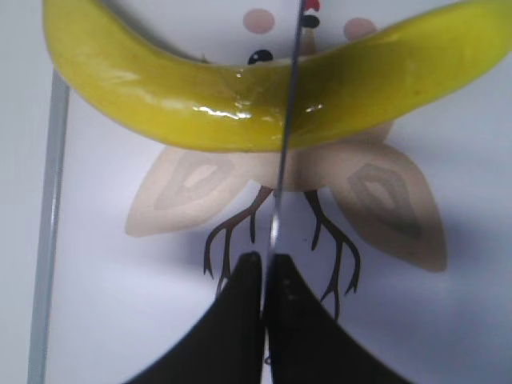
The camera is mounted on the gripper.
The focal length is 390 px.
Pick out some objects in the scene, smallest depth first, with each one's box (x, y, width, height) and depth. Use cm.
1. yellow banana: [43, 0, 469, 152], 13.9 cm
2. white cutting board: [46, 0, 466, 384], 16.9 cm

